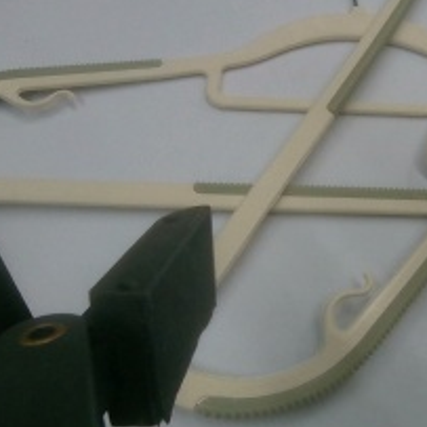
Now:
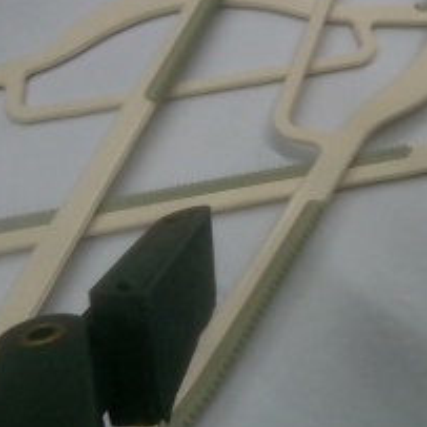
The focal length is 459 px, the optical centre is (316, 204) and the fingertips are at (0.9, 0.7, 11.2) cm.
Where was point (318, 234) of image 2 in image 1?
out of view
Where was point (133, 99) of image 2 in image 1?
[317, 108]
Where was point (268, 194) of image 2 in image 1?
[420, 210]
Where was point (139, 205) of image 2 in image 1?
[316, 195]
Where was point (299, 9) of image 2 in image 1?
out of view
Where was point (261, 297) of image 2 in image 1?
[411, 293]
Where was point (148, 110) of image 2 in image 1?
[328, 119]
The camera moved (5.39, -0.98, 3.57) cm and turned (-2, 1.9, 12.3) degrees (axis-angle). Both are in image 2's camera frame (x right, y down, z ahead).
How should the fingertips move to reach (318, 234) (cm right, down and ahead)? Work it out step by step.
Same point in image 1: out of view, so can't triangulate
Estimated depth ≈ 15.8 cm
Right of the camera = (x - centre x) × depth / focal length = (318 - 316) × 15.8 / 459 = 0.1 cm
Down from the camera = (y - centre y) × depth / focal length = (234 - 204) × 15.8 / 459 = 1.0 cm
Offset = (right, down, depth) - fingertips = (0.1, 1.0, 15.8) - (0.9, 0.7, 11.2) = (-0.8, 0.3, 4.6) cm
If I closed now, would that point be between the fingertips? no
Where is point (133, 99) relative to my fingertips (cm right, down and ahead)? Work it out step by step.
Same point in image 1: (317, 108)
Lens distortion: small
With the camera's turn undone = (317, 108) rotated by (2, -1.9, -12.3) degrees = (279, 95)
Parallax in x = 279 - 133 = 146 px
Pixels from centre = 279 - 316 = -37 px
Depth = (focal length × move right - pixels from centre × move ahead) / parallax = (459 × 5.39 - (-37) × 3.57) / 146 = (2474.01 - (-132.09)) / 146 = 2606.1 / 146 = 17.8 cm
Right of the camera = (x - centre x) × depth / focal length = (133 - 316) × 17.8 / 459 = -7.1 cm
Down from the camera = (y - centre y) × depth / focal length = (99 - 204) × 17.8 / 459 = -4.1 cm
Offset = (right, down, depth) - fingertips = (-7.1, -4.1, 17.8) - (0.9, 0.7, 11.2) = (-8.0, -4.8, 6.6) cm
If I closed now, would that point be between the fingertips? no
